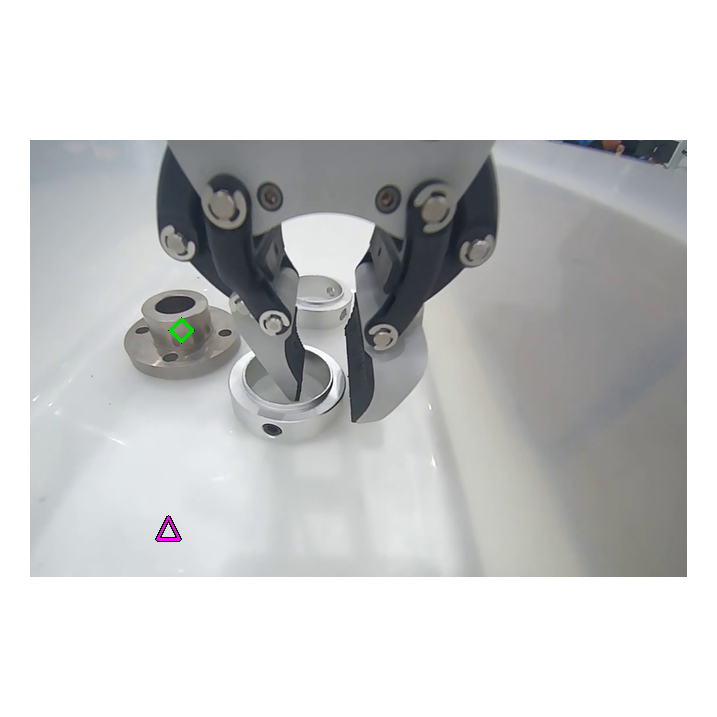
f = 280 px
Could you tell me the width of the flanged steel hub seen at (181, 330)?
around 4.4 cm
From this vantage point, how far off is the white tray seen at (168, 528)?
around 8.7 cm
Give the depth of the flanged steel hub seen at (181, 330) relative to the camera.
around 12.7 cm
